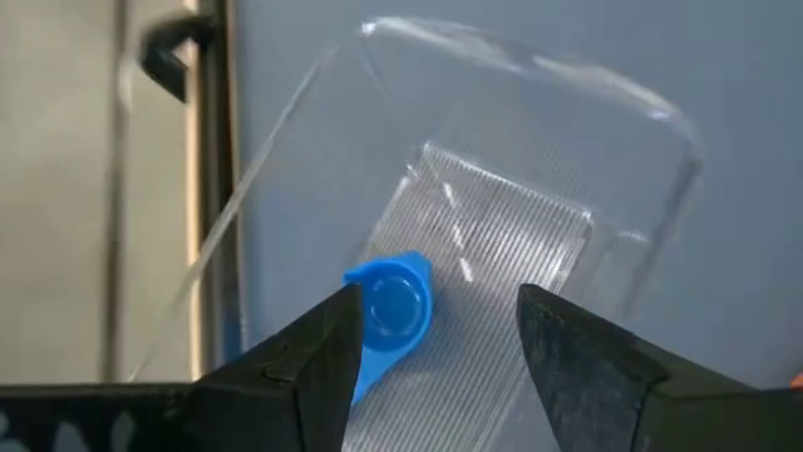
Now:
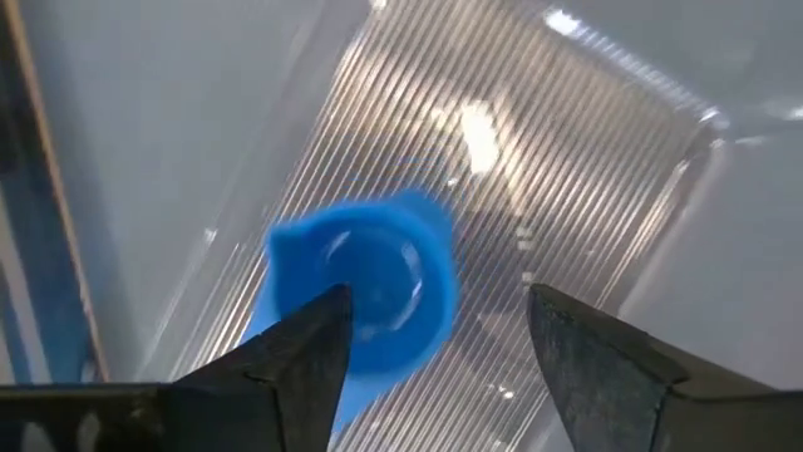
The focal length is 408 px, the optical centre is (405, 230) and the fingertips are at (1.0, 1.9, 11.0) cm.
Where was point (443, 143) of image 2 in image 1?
[440, 233]
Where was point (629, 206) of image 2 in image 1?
[553, 259]
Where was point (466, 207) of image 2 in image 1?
[449, 275]
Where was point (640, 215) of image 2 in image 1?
[560, 267]
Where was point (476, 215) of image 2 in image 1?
[454, 279]
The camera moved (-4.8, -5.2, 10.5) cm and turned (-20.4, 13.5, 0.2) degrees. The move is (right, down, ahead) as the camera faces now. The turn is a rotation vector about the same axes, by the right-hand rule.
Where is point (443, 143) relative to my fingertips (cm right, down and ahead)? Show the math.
Same point in image 1: (440, 233)
Lens distortion: small
Corrected for the turn = (440, 233) rotated by (20.4, -13.5, -0.2) degrees = (341, 80)
Parallax in x = 341 - 443 = -102 px
Pixels from centre = 341 - 405 = -64 px
Depth = (focal length * move right - pixels from centre * move ahead) / parallax = (408 * (-4.8) - (-64) * 10.5) / (-102) = (-1958.4 - (-672)) / (-102) = -1286.4 / (-102) = 12.6 cm
Right of the camera = (x - centre x) * depth / focal length = (443 - 405) * 12.6 / 408 = 1.2 cm
Down from the camera = (y - centre y) * depth / focal length = (143 - 230) * 12.6 / 408 = -2.7 cm
Offset = (right, down, depth) - fingertips = (1.2, -2.7, 12.6) - (1.0, 1.9, 11.0) = (0.2, -4.6, 1.6) cm
If I closed now, would that point be between the fingertips? no
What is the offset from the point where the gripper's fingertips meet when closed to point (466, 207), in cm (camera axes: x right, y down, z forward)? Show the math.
Same point in image 1: (449, 275)
Lens distortion: small
Corrected for the turn = (449, 275) rotated by (20.4, -13.5, -0.2) degrees = (351, 127)
Parallax in x = 351 - 466 = -115 px
Pixels from centre = 351 - 405 = -54 px
Depth = (focal length * move right - pixels from centre * move ahead) / parallax = (408 * (-4.8) - (-54) * 10.5) / (-115) = (-1958.4 - (-567)) / (-115) = -1391.4 / (-115) = 12.1 cm
Right of the camera = (x - centre x) * depth / focal length = (466 - 405) * 12.1 / 408 = 1.8 cm
Down from the camera = (y - centre y) * depth / focal length = (207 - 230) * 12.1 / 408 = -0.7 cm
Offset = (right, down, depth) - fingertips = (1.8, -0.7, 12.1) - (1.0, 1.9, 11.0) = (0.8, -2.6, 1.1) cm
If I closed now, would that point be between the fingertips? no
